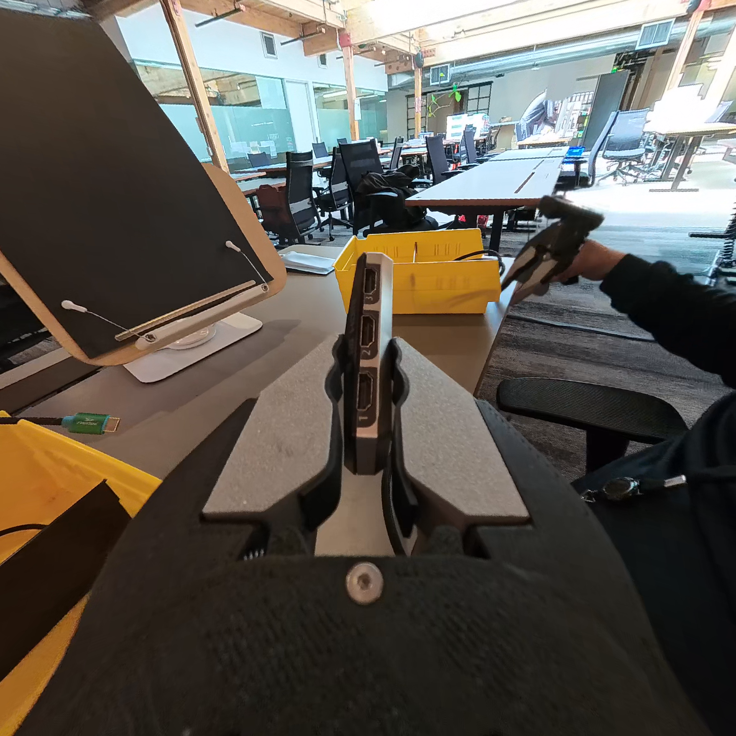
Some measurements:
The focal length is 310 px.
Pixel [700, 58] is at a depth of 486.8 centimeters.
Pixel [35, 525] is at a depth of 28.5 centimeters.
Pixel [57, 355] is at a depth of 58.3 centimeters.
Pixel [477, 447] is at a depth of 7.9 centimeters.
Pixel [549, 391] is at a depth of 47.6 centimeters.
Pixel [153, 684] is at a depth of 4.0 centimeters.
